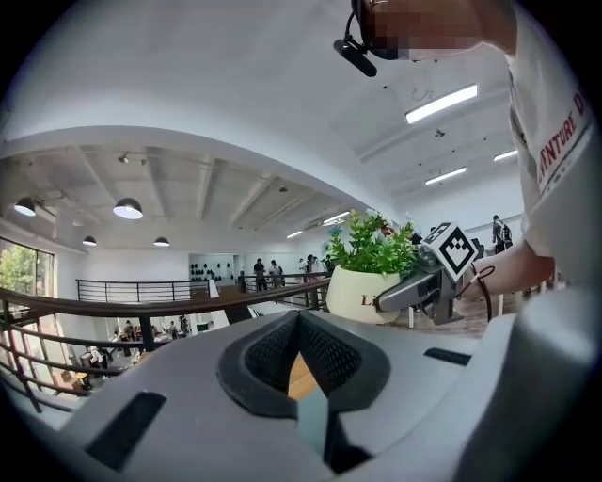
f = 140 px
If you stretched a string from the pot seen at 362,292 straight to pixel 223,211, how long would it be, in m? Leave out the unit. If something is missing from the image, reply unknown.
6.2
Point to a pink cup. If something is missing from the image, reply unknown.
unknown
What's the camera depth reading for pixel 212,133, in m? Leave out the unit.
0.9
